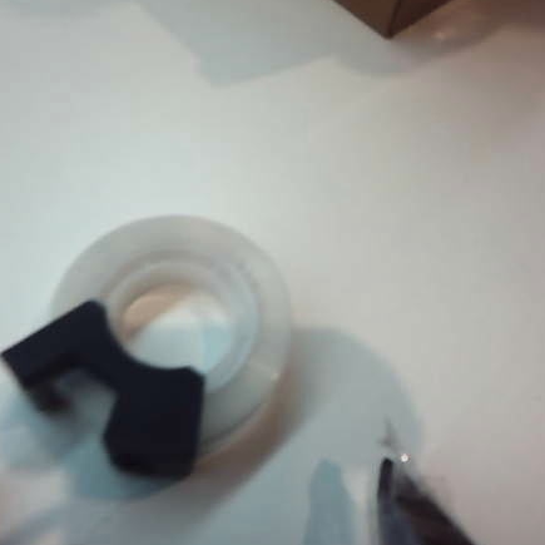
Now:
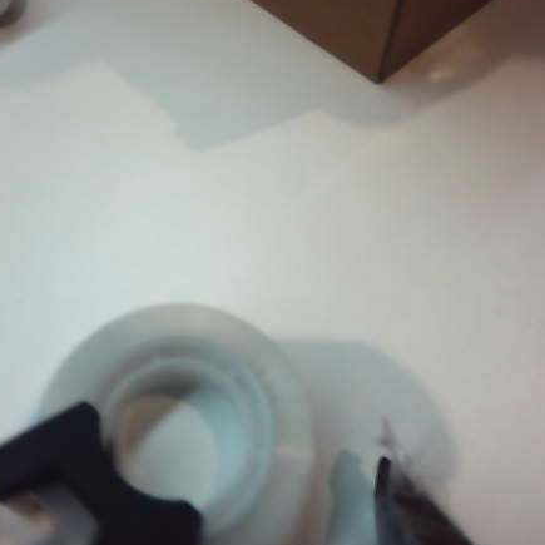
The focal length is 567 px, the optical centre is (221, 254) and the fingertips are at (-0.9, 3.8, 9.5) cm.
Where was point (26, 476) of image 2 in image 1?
[46, 365]
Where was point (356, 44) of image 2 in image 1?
[369, 1]
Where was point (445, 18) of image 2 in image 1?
out of view
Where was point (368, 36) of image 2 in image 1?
out of view
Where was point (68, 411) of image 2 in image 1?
[78, 308]
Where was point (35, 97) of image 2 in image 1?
[69, 30]
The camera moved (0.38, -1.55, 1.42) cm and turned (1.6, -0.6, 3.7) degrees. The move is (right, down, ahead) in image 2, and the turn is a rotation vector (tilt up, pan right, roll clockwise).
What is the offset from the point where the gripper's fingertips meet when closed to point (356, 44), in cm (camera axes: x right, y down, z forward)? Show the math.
Same point in image 1: (369, 1)
Lens distortion: small
With the camera's turn undone = (369, 1) rotated by (-1.6, 0.6, -3.7) degrees = (358, 10)
Shift in y = 10 − 44 = -34 px
Pixels from centre = 10 − 254 = -244 px
Depth = (focal length × move down − pixels from centre × move ahead) / shift = (567 × (-1.55) − (-244) × 1.42) / (-34) = (-878.85 − (-346.48)) / (-34) = -532.37 / (-34) = 15.7 cm
Right of the camera = (x − centre x) × depth / focal length = (356 − 221) × 15.7 / 567 = 3.7 cm
Down from the camera = (y − centre y) × depth / focal length = (44 − 254) × 15.7 / 567 = -5.8 cm
Offset = (right, down, depth) − fingertips = (3.7, -5.8, 15.7) − (-0.9, 3.8, 9.5) = (4.6, -9.6, 6.2) cm
Is that point where the fingertips would close? no
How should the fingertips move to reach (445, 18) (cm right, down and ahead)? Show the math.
Same point in image 1: out of view, so can't triangulate
Estimated depth ≈ 16.1 cm
Right of the camera = (x − centre x) × depth / focal length = (445 − 221) × 16.1 / 567 = 6.4 cm
Down from the camera = (y − centre y) × depth / focal length = (18 − 254) × 16.1 / 567 = -6.7 cm
Offset = (right, down, depth) − fingertips = (6.4, -6.7, 16.1) − (-0.9, 3.8, 9.5) = (7.3, -10.5, 6.6) cm
Is that point where the fingertips would close? no
